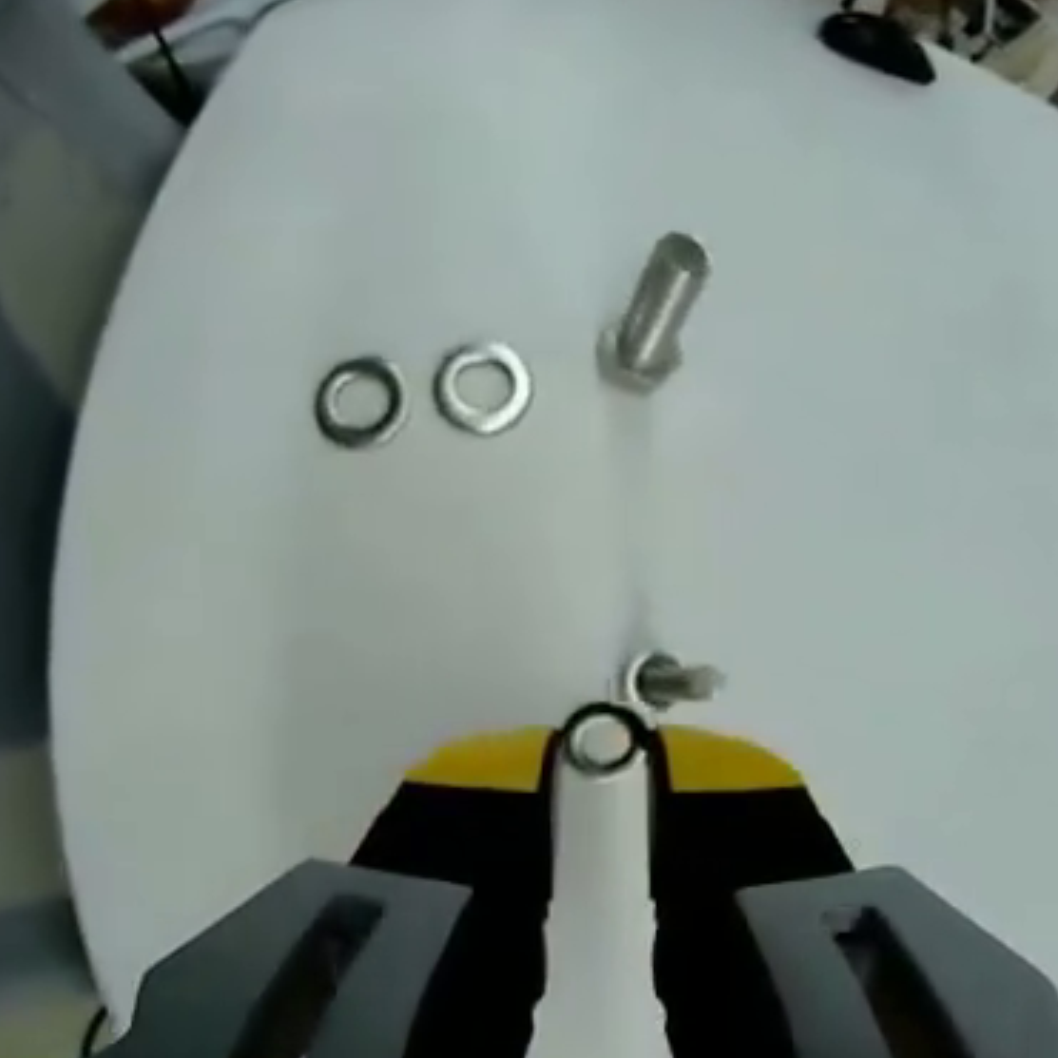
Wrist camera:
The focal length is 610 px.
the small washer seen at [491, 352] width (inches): 1.4
